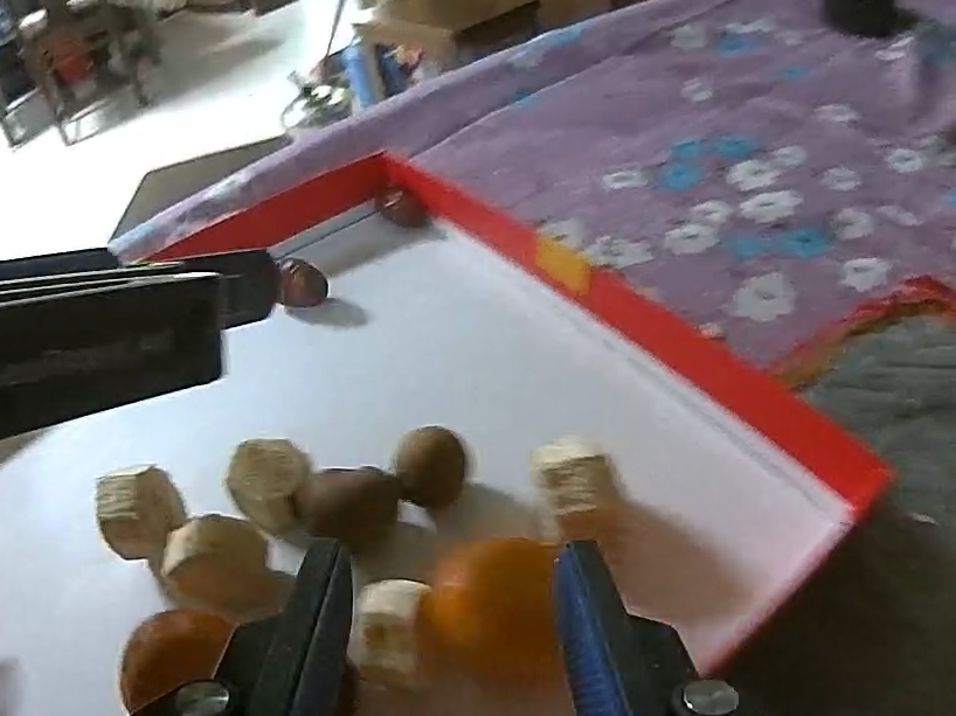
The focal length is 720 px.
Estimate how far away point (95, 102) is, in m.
2.98
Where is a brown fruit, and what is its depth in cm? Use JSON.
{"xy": [431, 459], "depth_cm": 19.0}
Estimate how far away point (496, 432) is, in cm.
22.2
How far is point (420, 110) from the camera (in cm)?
39.2
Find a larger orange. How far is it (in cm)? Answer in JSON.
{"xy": [490, 597], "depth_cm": 15.0}
